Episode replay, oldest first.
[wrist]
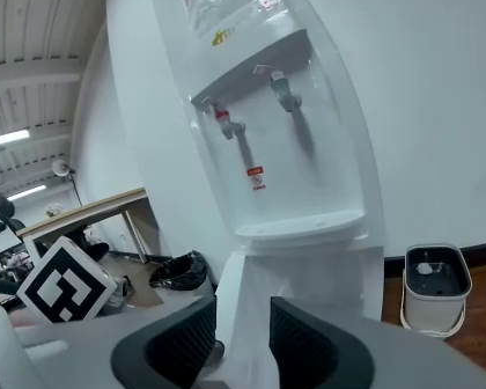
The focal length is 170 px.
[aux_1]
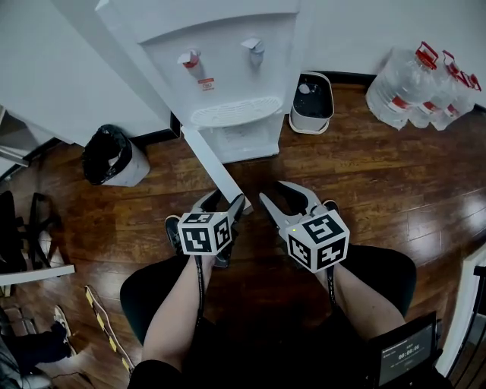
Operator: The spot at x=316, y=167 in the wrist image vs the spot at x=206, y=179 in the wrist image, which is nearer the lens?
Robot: the spot at x=316, y=167 in the wrist image
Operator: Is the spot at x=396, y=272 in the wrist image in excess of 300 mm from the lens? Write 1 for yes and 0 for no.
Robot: 1
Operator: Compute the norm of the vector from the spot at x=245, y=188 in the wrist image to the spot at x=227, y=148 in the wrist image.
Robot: 84 mm
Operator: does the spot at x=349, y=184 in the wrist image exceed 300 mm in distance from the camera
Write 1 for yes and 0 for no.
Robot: 0
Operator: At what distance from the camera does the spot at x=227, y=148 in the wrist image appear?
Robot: 338 mm
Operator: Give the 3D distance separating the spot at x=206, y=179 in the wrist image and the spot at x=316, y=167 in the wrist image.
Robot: 426 mm
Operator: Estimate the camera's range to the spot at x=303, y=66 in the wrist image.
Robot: 224 mm
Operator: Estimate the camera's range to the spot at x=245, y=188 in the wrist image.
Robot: 344 mm
